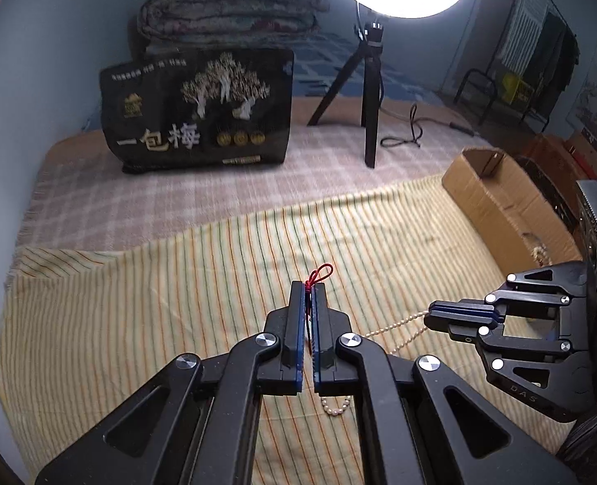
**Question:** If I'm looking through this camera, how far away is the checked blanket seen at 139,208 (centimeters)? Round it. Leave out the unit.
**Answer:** 25

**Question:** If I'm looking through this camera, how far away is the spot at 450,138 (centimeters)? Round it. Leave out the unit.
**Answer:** 44

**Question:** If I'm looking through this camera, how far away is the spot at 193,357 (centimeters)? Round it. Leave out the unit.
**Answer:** 7

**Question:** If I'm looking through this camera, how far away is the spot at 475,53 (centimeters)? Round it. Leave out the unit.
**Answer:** 134

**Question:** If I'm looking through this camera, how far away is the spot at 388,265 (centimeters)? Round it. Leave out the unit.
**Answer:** 25

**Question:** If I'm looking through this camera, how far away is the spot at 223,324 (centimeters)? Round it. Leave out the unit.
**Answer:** 20

